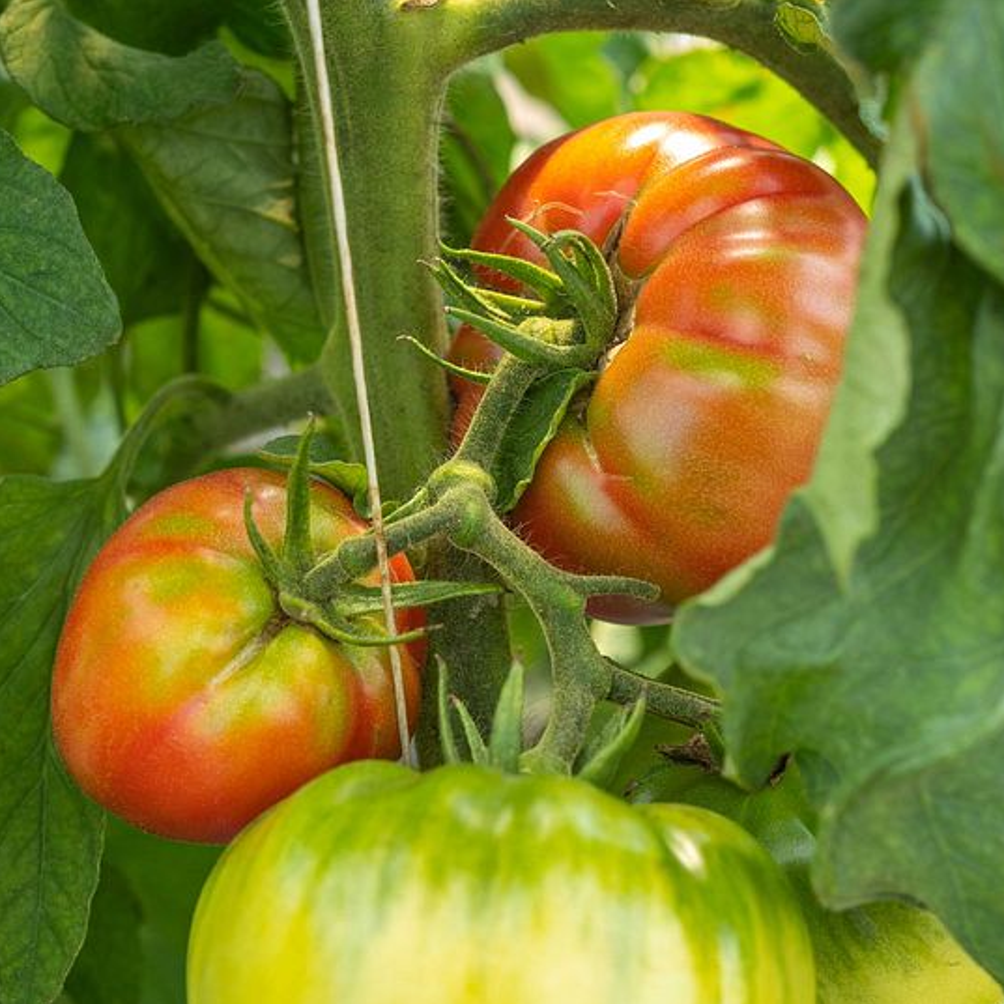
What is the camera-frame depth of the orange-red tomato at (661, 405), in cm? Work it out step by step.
Edges: (649, 111), (649, 620)
Real size across the view: about 12.5 cm
Size in the image = 620 - 111 = 509 px
Focal length: about 1940 px
Depth = focal length * real size / size in the image = 1940 * 12.5 / 509 = 47.6 cm
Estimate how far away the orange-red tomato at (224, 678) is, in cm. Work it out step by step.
Edges: (130, 516), (276, 805)
Real size across the view: about 7.8 cm
Size in the image = sqrt((276 - 130)^2 + (805 - 516)^2) = 324 px
Depth = focal length * real size / size in the image = 1940 * 7.8 / 324 = 46.7 cm
